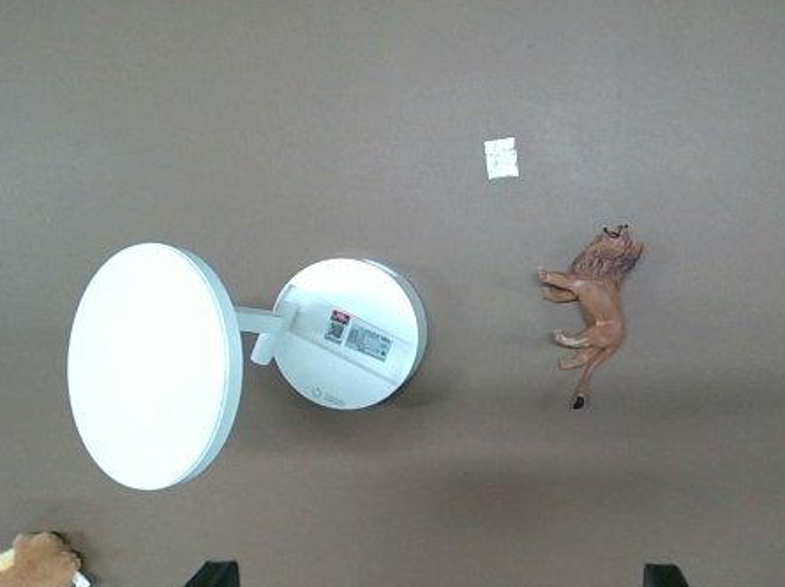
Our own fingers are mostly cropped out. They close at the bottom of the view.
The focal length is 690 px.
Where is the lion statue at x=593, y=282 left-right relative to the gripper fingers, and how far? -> 9.0 centimetres right
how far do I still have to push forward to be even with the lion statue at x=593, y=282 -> 36.2 centimetres
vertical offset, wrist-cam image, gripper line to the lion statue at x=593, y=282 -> 6.0 centimetres up
